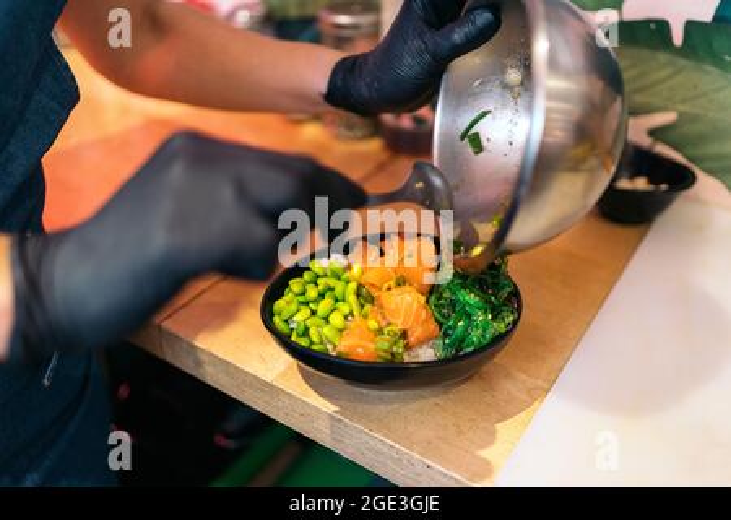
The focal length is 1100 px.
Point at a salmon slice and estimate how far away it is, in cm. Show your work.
Location: (408, 314)
Opposite edges: (384, 291), (432, 338)
Span in the image = √((432 - 384)² + (338 - 291)²) = 67 px
Actual span ≈ 4.7 cm
Distance from the camera = focal length · actual span / span in the image = 1100 · 4.7 / 67 = 77.2 cm
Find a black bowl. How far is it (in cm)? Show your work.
Location: (380, 369)
Opposite edges: (267, 327), (494, 356)
Span in the image = √((494 - 267)² + (356 - 327)²) = 229 px
Actual span ≈ 15.1 cm
Distance from the camera = focal length · actual span / span in the image = 1100 · 15.1 / 229 = 72.5 cm
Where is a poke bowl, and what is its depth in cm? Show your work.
Location: (390, 317)
Opposite edges: (260, 311), (517, 324)
Span in the image = √((517 - 260)² + (324 - 311)²) = 257 px
Actual span ≈ 17.8 cm
Distance from the camera = focal length · actual span / span in the image = 1100 · 17.8 / 257 = 76.2 cm
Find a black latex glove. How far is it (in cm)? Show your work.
Location: (161, 241)
Opposite edges: (15, 319), (314, 163)
Span in the image = √((314 - 15)² + (319 - 163)²) = 337 px
Actual span ≈ 19.4 cm
Distance from the camera = focal length · actual span / span in the image = 1100 · 19.4 / 337 = 63.3 cm
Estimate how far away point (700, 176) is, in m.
0.991
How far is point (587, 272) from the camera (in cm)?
90.6
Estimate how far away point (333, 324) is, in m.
0.760
